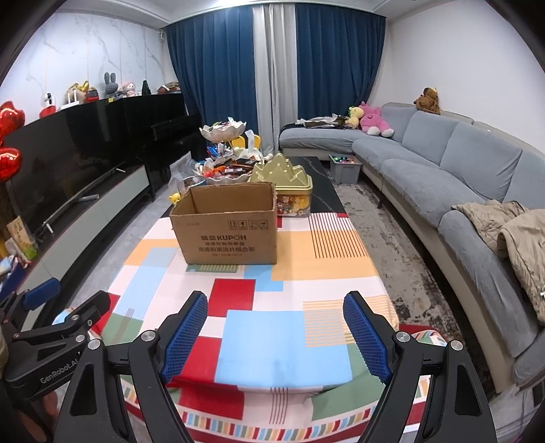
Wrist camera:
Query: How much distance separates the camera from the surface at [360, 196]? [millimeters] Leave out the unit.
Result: 1669
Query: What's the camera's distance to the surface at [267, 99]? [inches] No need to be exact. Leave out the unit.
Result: 92
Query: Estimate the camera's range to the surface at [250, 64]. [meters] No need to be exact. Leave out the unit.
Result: 2.06
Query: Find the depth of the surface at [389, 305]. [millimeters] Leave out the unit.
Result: 383
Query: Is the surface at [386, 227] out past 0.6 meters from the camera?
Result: yep
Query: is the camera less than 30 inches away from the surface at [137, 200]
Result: nope
